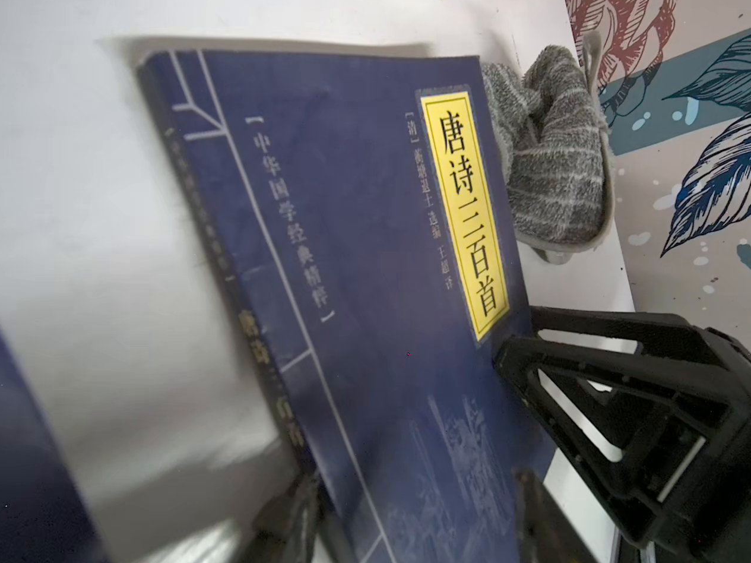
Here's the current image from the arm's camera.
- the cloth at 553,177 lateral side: right
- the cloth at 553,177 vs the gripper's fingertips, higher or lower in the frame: higher
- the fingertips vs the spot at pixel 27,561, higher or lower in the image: higher
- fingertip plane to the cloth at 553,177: 14.2cm
